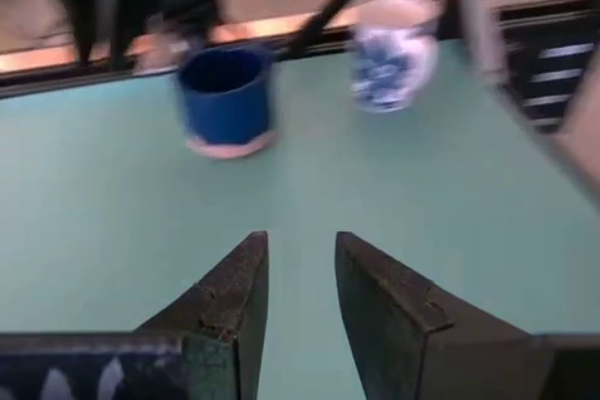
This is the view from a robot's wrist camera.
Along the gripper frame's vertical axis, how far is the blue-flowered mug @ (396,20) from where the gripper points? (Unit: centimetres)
Up 6.5 centimetres
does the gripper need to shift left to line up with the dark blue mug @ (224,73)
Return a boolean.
True
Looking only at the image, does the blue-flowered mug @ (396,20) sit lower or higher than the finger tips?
Higher
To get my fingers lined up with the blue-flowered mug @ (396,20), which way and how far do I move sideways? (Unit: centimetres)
Right 12.6 centimetres
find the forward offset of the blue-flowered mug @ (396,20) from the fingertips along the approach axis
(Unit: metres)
Around 0.360 metres
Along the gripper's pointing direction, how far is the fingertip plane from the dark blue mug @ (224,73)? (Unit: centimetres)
Around 38.1 centimetres
